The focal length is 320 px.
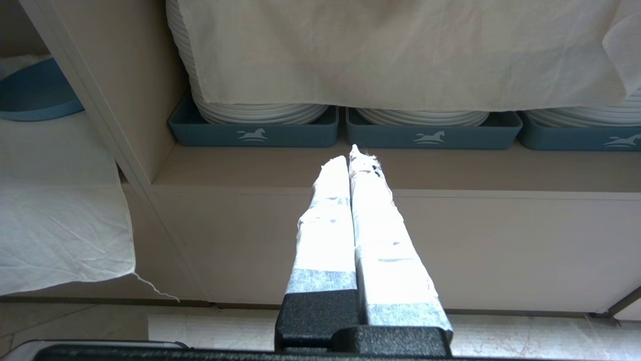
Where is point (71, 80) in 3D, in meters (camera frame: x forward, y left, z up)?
(0.330, 0.261, 0.104)

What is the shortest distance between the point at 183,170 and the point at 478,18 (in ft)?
1.349

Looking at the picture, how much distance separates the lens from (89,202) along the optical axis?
0.414 m

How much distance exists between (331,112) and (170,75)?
244 millimetres

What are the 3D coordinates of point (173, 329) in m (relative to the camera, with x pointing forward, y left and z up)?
(0.653, 0.307, -0.307)

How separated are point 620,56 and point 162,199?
1.916 ft

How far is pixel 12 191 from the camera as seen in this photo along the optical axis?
1.321 feet

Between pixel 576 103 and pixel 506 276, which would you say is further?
pixel 506 276

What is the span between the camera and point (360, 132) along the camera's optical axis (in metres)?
0.451

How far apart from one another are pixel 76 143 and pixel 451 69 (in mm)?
485

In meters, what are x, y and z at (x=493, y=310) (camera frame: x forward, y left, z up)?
(0.597, -0.322, -0.245)

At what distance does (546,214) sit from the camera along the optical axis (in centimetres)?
42.9

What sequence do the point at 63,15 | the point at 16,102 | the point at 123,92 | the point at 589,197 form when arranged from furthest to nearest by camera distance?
the point at 16,102
the point at 589,197
the point at 123,92
the point at 63,15

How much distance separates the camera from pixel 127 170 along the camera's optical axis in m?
0.411

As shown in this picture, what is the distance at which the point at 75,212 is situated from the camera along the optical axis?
0.410 meters

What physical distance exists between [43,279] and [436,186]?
532 millimetres

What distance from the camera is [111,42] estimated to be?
0.351 meters

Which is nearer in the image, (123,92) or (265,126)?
(123,92)

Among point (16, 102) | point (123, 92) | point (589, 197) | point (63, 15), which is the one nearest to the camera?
point (63, 15)

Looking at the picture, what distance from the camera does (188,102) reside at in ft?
1.652

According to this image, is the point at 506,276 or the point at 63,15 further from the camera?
the point at 506,276

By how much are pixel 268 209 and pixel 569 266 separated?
47.5cm

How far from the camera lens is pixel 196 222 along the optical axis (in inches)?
18.31
